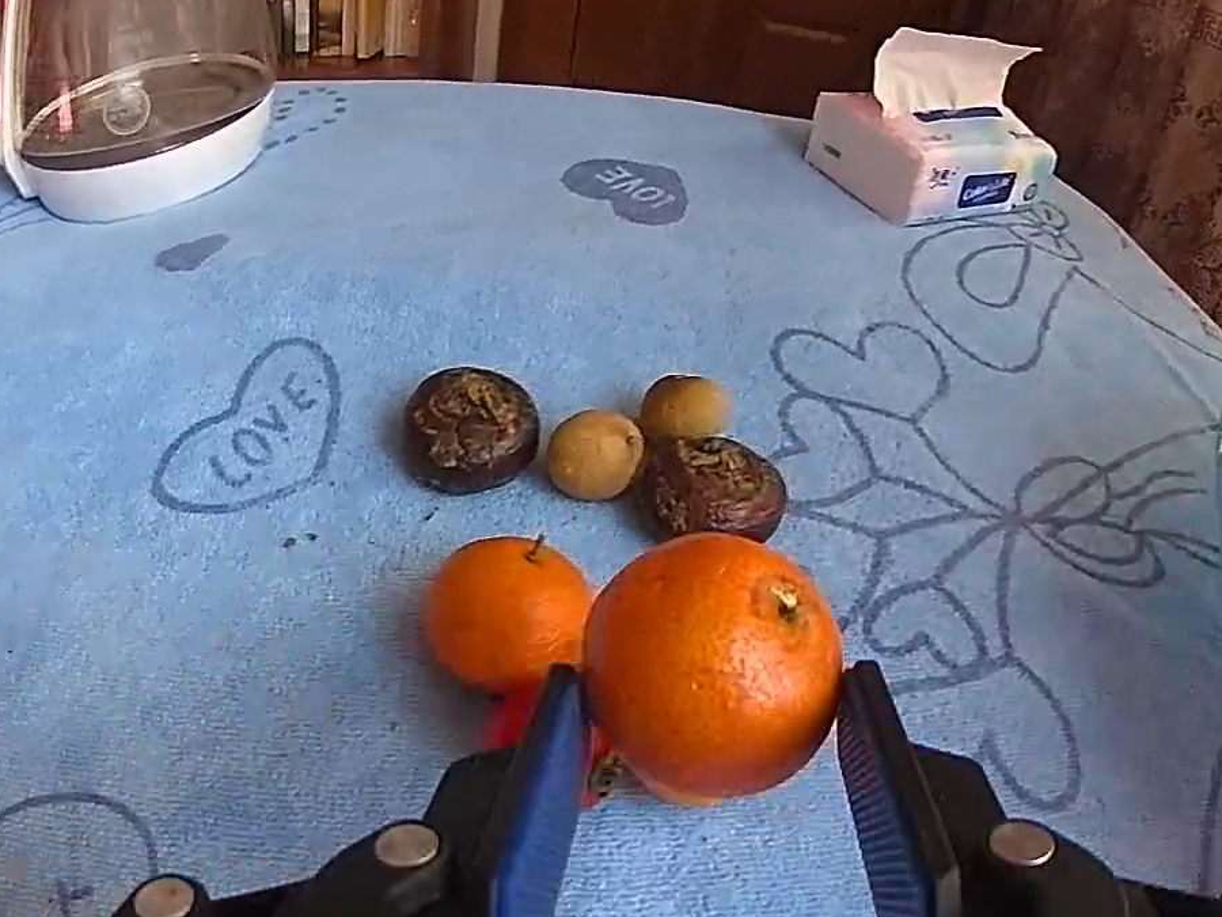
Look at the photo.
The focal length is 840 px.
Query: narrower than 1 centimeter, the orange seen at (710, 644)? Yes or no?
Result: No
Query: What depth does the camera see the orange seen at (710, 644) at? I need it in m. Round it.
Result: Its depth is about 0.11 meters.
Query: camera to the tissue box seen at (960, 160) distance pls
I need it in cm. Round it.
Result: 42 centimeters or so.
